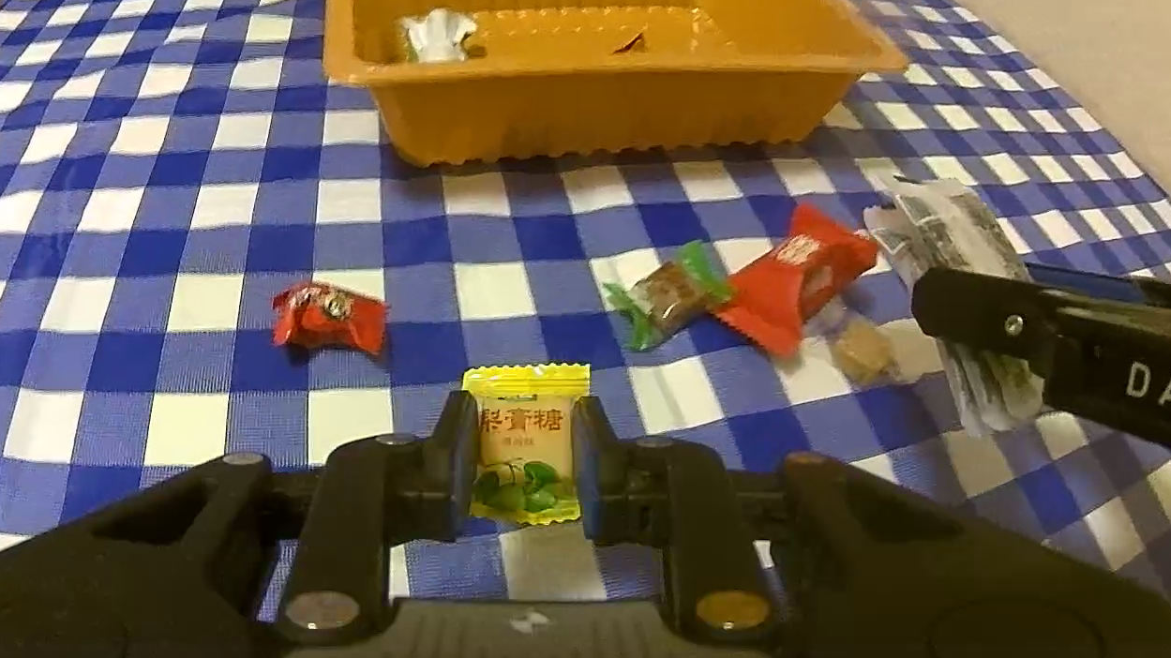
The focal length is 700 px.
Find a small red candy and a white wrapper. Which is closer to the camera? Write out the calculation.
Small red candy: pixel (329, 315), depth: about 23.0 cm
White wrapper: pixel (437, 37), depth: about 36.8 cm
Compare the depths: 23.0 < 36.8
Answer: small red candy
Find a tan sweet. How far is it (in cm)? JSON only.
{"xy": [862, 352], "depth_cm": 24.1}
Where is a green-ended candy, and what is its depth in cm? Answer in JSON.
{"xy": [669, 296], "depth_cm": 25.5}
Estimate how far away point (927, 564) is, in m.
0.060
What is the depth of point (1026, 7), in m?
0.505
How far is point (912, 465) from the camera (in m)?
0.216
